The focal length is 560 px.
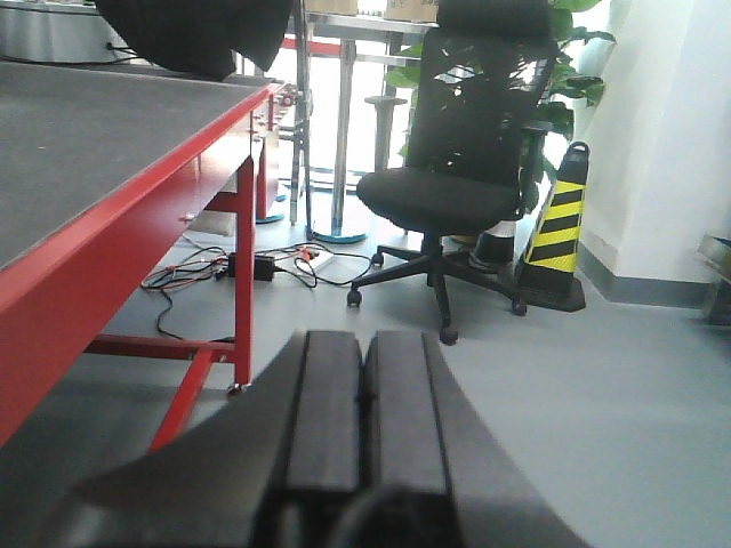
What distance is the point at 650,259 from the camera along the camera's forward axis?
2.132 metres

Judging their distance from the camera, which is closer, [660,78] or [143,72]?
[143,72]

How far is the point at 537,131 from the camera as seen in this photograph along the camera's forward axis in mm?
1726

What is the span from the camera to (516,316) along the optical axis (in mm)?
2019

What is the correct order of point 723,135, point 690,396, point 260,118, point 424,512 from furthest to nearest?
point 723,135 > point 690,396 > point 260,118 > point 424,512

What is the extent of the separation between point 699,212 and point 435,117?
101.4 centimetres

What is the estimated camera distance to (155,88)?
1267mm

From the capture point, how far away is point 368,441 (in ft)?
0.263

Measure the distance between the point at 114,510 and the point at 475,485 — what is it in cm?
4.2

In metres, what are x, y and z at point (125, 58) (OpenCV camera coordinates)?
(-0.655, -0.544, 1.633)

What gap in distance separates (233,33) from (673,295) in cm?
183.9

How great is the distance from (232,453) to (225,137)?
2.876ft

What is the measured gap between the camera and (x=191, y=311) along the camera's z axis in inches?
75.02

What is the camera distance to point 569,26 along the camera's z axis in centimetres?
210.0

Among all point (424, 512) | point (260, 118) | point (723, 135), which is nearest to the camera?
point (424, 512)

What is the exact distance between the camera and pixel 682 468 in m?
1.352

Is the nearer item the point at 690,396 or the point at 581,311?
the point at 690,396

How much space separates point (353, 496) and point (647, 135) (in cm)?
227.9

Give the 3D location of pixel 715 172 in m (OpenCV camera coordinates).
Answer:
(1.280, -0.262, 1.992)

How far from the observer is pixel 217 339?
5.667 feet

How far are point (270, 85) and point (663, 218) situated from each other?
59.19 inches

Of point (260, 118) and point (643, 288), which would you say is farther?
point (643, 288)

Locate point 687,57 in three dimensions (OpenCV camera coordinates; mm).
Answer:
(1118, -634, 1887)
